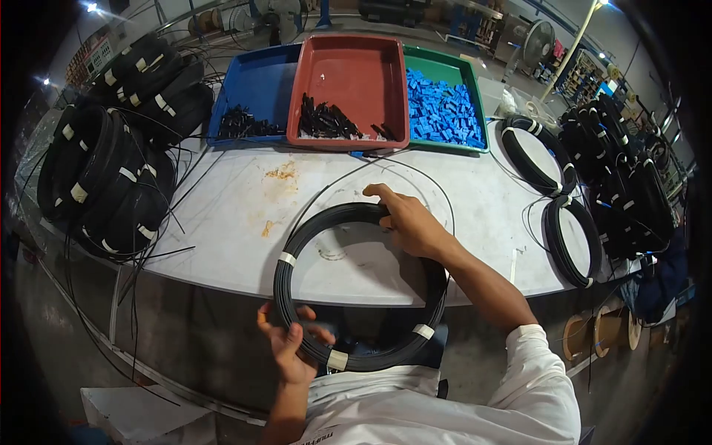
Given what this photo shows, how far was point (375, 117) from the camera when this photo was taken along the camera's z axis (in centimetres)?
50.7

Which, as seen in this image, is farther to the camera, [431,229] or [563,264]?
[563,264]

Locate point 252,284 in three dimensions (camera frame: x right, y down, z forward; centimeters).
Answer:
(-17.1, 10.1, 35.0)

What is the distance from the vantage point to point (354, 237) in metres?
0.40

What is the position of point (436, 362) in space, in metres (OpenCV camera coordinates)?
(0.189, 0.315, 0.431)

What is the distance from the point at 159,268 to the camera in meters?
0.33

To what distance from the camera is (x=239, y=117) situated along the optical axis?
487 mm

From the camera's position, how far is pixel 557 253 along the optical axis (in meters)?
0.37

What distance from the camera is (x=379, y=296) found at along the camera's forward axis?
35.2cm

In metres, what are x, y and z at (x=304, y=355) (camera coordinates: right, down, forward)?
(-0.077, 0.202, 0.306)

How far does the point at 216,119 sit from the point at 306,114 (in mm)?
244

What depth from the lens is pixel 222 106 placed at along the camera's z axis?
0.48m

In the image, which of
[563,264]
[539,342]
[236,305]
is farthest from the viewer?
[236,305]

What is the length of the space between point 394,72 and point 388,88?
5.7 centimetres

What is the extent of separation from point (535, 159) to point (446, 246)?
1.862 feet

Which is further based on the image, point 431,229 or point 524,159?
point 524,159

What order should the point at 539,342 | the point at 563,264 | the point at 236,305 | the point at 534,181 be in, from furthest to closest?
the point at 236,305
the point at 534,181
the point at 563,264
the point at 539,342

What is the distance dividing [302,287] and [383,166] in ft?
0.96

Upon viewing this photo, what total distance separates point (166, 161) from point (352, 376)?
664 millimetres

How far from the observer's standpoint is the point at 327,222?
0.36m

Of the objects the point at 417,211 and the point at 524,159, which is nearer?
the point at 417,211

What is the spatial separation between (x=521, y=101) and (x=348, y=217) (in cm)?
77.3

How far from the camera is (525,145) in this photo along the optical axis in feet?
1.82
